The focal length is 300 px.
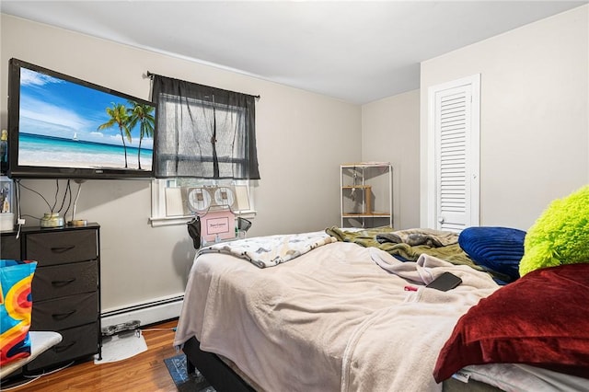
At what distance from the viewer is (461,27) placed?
7.95 feet

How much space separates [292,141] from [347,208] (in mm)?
1421

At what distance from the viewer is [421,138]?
10.3ft

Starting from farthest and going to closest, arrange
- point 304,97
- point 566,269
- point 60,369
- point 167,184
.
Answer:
point 304,97 → point 167,184 → point 60,369 → point 566,269

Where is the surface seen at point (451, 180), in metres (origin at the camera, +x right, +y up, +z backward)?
(1.53, 0.15, -2.92)

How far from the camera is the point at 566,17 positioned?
87.4 inches

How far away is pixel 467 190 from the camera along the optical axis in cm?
279

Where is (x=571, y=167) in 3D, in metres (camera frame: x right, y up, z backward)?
(2.05, 0.21, -2.21)

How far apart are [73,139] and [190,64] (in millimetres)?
1413

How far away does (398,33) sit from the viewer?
2514 millimetres

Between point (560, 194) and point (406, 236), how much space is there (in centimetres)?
133

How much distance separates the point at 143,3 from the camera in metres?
2.07

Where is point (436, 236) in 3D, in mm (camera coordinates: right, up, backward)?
(1001, -288, -2105)

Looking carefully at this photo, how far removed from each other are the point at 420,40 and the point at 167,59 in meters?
2.36

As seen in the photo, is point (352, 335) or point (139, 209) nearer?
point (352, 335)

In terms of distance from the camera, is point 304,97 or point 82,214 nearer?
point 82,214

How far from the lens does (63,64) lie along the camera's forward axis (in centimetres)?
240

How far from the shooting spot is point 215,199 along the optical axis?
10.0 ft

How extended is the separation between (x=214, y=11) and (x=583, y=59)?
8.81 ft

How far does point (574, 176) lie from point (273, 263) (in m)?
2.31

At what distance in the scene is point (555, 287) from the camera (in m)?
0.66

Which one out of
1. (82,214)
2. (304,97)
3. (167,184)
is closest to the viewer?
(82,214)

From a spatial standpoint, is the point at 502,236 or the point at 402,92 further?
the point at 402,92
